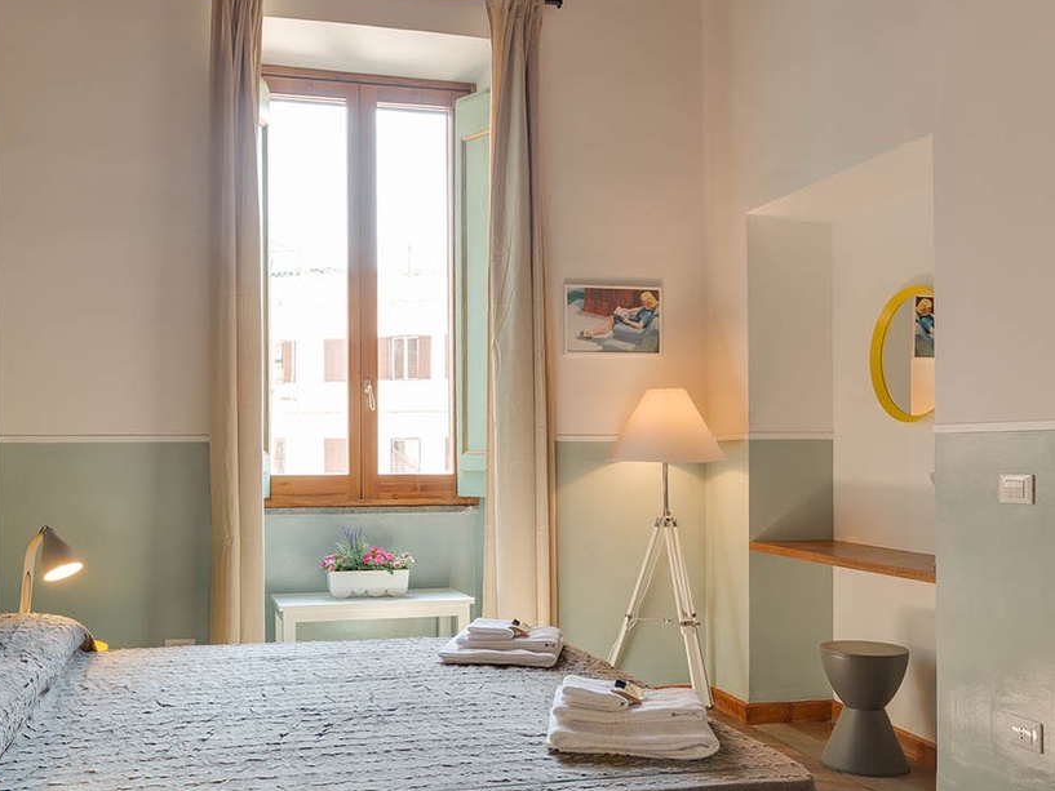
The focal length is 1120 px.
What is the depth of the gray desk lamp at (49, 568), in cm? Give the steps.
Edge pixels: (19, 610), (82, 559)
Real size ~ 23.8 cm
Size in pixels = sqrt((82 - 19)**2 + (610 - 559)**2) = 81 px
Distance = focal length * real size / size in pixels = 1120 * 23.8 / 81 = 329.1 cm
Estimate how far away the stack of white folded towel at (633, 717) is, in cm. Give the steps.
Edge pixels: (547, 725), (717, 736)
Real size ~ 35.2 cm
Size in pixels = sqrt((717 - 547)**2 + (736 - 725)**2) = 170 px
Distance = focal length * real size / size in pixels = 1120 * 35.2 / 170 = 231.9 cm
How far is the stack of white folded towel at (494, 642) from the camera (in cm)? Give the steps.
Edge pixels: (444, 645), (563, 649)
Real size ~ 34.3 cm
Size in pixels = sqrt((563 - 444)**2 + (649 - 645)**2) = 119 px
Distance = focal length * real size / size in pixels = 1120 * 34.3 / 119 = 322.8 cm
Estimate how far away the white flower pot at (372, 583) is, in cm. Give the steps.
Edge pixels: (327, 584), (408, 583)
Real size ~ 34.7 cm
Size in pixels = sqrt((408 - 327)**2 + (584 - 583)**2) = 81 px
Distance = focal length * real size / size in pixels = 1120 * 34.7 / 81 = 479.8 cm
